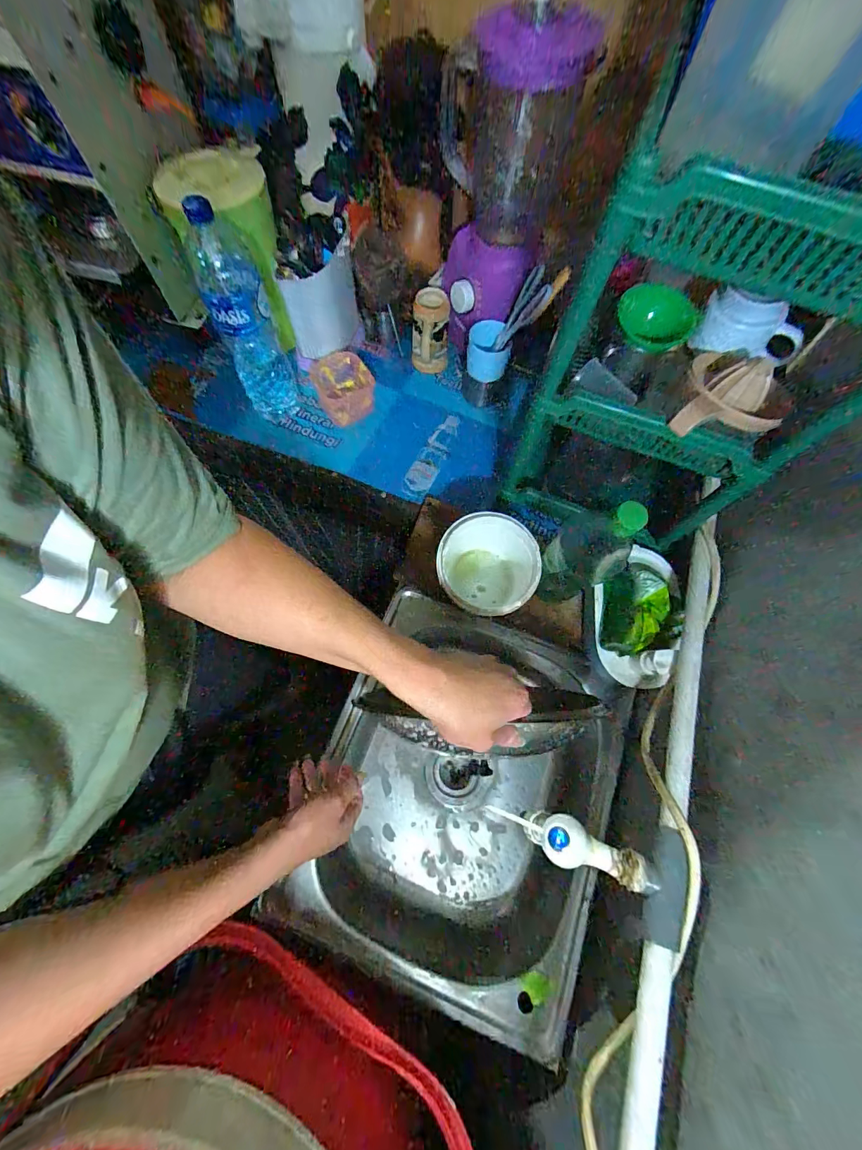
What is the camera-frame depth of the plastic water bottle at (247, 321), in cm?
61.0
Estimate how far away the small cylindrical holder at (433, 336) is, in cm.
74.7
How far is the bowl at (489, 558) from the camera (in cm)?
56.6
